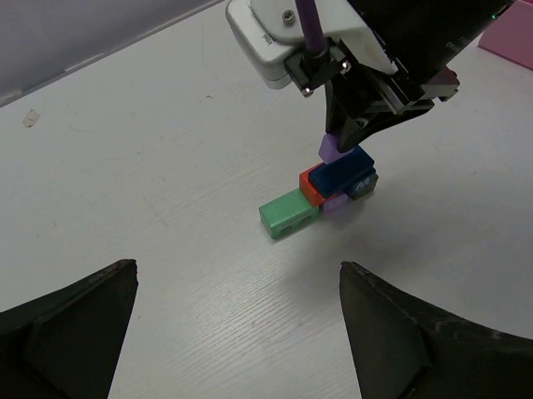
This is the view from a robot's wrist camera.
Q: Given the dark blue block @ (342, 174), is the pink tray @ (523, 38) left or right of it in the image?
A: right
Q: Is the pink tray @ (523, 38) on the right-hand or left-hand side of the green block @ (286, 211) in this picture?
A: right
Q: Someone wants to drag the pink tray @ (523, 38) to the purple block @ (336, 205). Do they drag it right or left in the picture?
A: left
Q: Relative to the purple block @ (336, 205), where is the red block @ (311, 183) along the camera's left/right, up/down and forward/back axes?
A: 1.3 inches left, 0.8 inches up, 1.5 inches back
